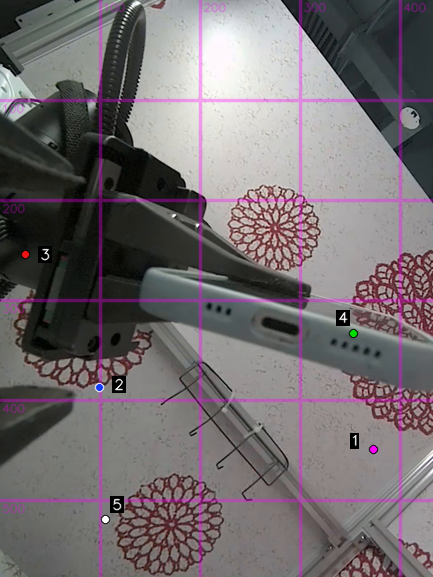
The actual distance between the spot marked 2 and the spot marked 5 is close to two hundred twenty-four millimetres.
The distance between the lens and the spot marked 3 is two hundred millimetres.
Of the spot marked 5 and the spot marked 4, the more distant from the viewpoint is the spot marked 5.
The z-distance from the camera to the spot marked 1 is seven hundred sixty-seven millimetres.
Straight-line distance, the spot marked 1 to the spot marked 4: seven hundred ninety-eight millimetres.
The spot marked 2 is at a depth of seven hundred twenty-six millimetres.
